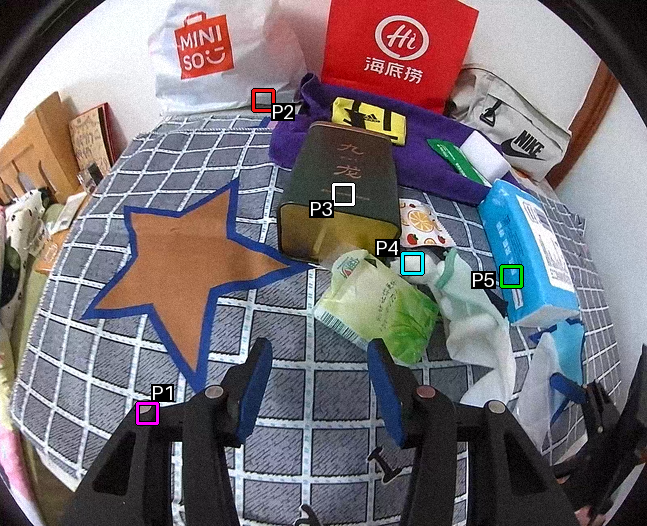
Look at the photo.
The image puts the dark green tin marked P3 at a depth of 15.0 cm.
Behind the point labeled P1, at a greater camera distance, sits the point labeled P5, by 13.8 cm.
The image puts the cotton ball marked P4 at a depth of 18.6 cm.
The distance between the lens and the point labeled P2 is 29.7 cm.
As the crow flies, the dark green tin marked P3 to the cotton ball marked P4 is 7.9 cm.
